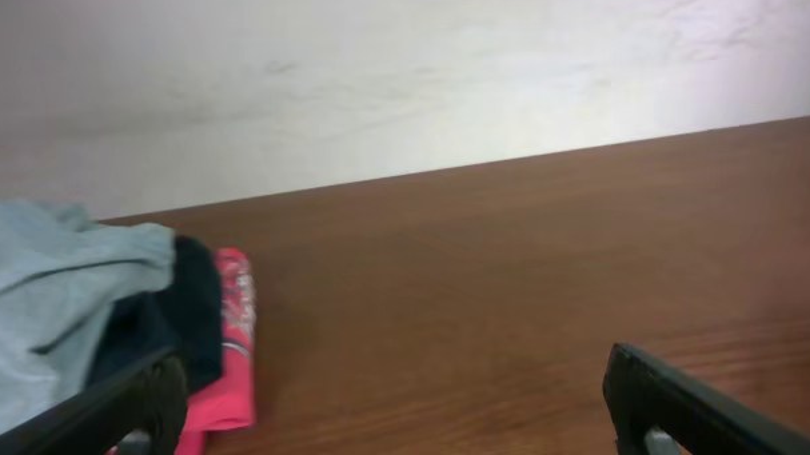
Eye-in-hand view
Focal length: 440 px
- the cloth located at (x=58, y=263) offset from the jaw tips along pointing direction (inches): 5.8
- sideways alignment to the cloth located at (x=58, y=263) (inches): 8.0 to the left
